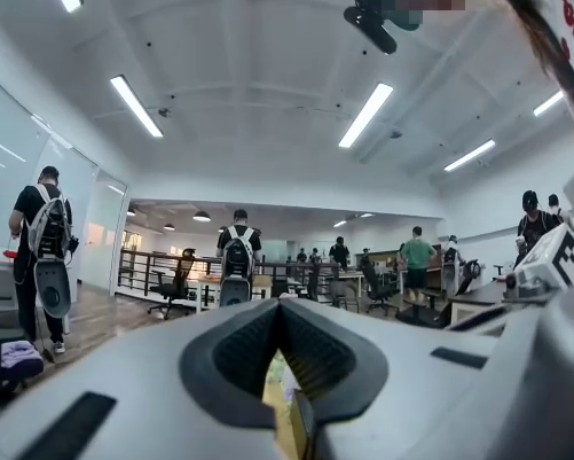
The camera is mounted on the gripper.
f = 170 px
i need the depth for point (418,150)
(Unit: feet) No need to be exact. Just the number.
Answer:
11
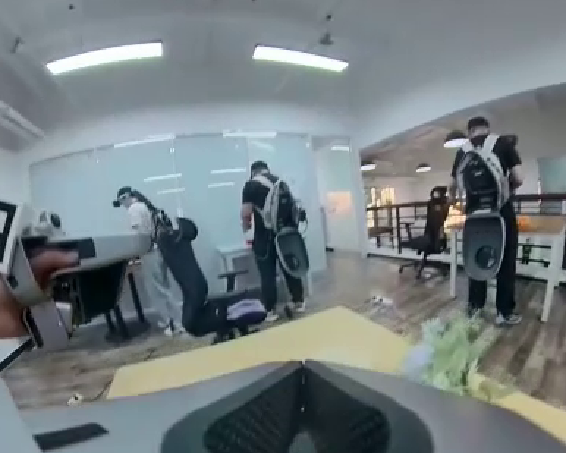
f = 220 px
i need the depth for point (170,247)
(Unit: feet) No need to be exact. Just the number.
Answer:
4
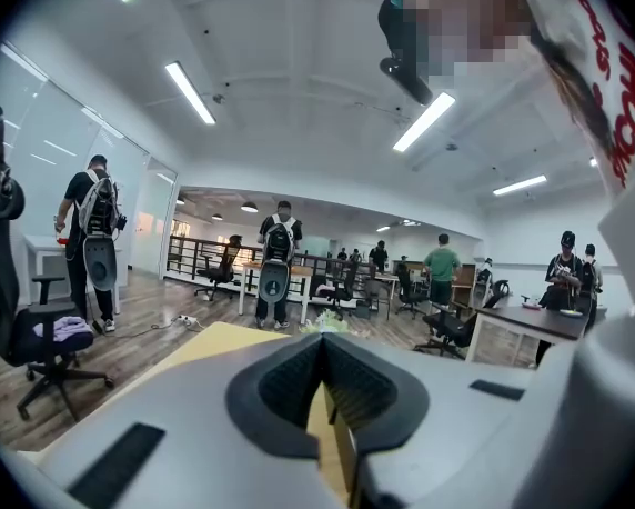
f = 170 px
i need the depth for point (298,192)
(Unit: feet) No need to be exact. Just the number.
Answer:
10
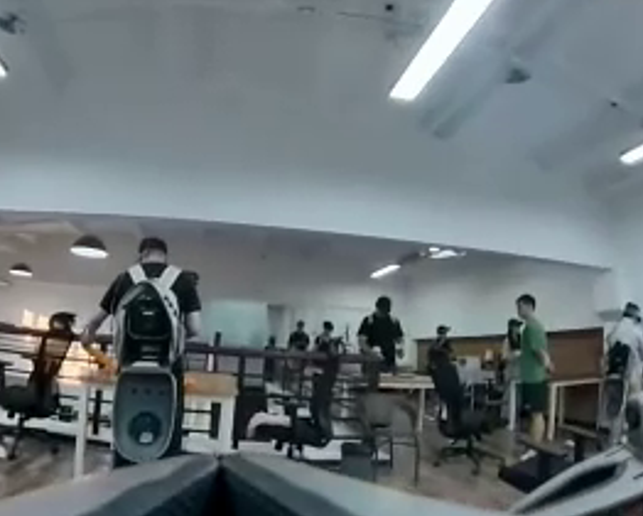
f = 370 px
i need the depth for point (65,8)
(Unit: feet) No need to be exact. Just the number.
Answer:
7
